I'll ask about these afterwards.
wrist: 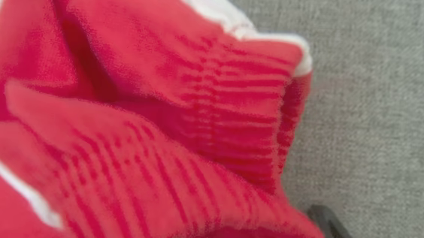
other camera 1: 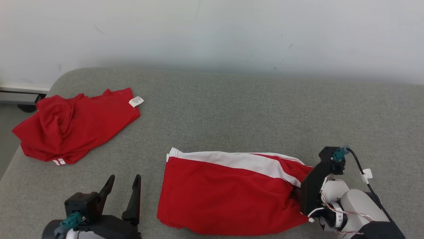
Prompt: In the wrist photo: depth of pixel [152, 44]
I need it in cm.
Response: 7.9 centimeters from the camera.

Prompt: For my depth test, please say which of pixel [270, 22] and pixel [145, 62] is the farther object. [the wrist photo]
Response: Farther: pixel [270, 22]

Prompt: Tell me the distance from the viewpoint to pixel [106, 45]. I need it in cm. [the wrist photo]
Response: About 8.1 centimeters from the camera.

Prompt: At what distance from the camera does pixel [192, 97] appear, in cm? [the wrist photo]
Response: I'd estimate 7.3 centimeters.

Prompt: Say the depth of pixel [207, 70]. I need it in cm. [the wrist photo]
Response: 7.4 centimeters.

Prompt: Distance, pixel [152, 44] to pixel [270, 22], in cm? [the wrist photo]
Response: Looks like 3.7 centimeters.

